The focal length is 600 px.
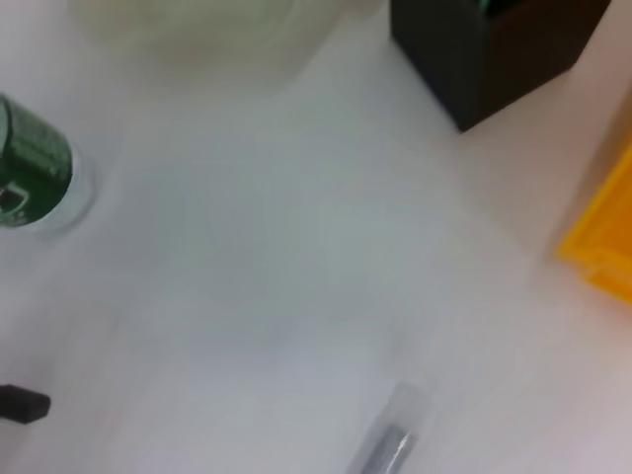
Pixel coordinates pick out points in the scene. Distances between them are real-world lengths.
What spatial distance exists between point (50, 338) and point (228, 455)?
0.371 feet

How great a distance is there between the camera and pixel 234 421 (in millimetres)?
297

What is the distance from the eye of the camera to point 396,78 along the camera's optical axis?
0.327 metres

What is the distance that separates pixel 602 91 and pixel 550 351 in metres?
0.136

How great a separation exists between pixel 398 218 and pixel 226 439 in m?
0.140

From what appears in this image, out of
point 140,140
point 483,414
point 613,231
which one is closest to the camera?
point 613,231

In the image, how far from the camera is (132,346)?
31.1cm

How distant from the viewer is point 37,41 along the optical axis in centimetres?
35.8

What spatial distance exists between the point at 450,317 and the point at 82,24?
0.271 metres

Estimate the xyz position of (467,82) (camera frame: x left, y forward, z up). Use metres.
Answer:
(-0.065, 0.271, 0.070)

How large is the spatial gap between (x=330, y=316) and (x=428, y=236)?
6.4cm

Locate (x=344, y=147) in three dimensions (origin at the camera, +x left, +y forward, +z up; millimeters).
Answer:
(-12, 321, 49)

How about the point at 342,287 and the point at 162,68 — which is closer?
the point at 342,287

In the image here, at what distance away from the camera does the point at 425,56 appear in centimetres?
29.8

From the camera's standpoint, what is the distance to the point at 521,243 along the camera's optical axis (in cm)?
29.9

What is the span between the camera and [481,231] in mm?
303

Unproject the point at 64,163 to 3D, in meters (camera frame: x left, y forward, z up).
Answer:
(0.127, 0.297, 0.037)

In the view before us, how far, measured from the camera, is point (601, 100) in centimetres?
31.0

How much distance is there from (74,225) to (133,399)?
0.100 m

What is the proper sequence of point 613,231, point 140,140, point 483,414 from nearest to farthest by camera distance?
point 613,231 < point 483,414 < point 140,140

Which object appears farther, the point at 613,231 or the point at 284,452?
the point at 284,452

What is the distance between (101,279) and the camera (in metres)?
0.320

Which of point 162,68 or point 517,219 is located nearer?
point 517,219
